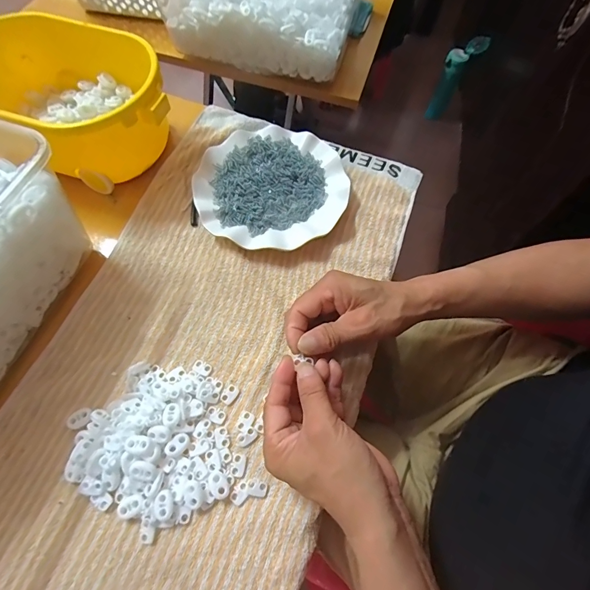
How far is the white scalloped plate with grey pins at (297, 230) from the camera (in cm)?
43.2
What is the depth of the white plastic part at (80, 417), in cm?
32.0
